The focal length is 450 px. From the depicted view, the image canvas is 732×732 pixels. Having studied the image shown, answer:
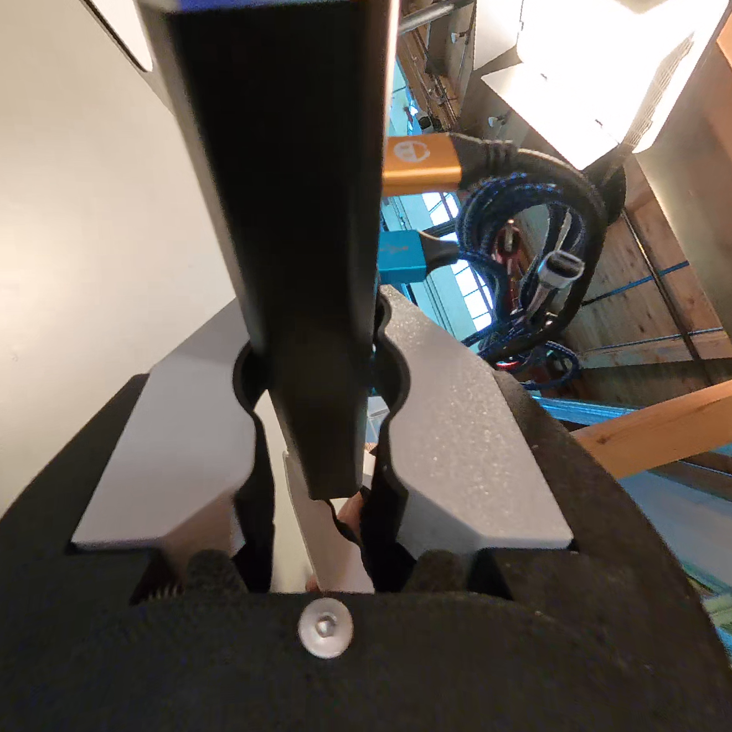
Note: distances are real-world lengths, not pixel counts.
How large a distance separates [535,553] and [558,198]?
0.08 metres

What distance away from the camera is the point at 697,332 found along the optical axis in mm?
3855

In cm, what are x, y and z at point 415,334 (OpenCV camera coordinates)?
(1.1, -0.8, 10.7)

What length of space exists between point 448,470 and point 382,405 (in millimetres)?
439

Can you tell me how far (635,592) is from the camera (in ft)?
0.21

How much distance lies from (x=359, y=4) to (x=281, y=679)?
0.07m

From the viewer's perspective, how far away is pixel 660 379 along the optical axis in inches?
174.90

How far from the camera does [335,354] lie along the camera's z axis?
0.291 feet

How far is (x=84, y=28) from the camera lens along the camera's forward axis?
216mm

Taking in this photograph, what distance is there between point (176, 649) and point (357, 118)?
6.3cm

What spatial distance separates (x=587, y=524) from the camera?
2.79 inches

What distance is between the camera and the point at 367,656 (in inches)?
2.03

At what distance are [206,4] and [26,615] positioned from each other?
72 millimetres

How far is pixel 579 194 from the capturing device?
0.11 meters

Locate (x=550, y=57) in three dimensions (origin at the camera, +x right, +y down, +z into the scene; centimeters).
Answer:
(26.6, -45.5, 64.2)

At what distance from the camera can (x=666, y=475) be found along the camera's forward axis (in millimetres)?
4849

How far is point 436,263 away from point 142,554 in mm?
91

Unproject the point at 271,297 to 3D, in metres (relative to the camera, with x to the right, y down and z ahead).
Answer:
(-0.016, -0.012, 0.073)
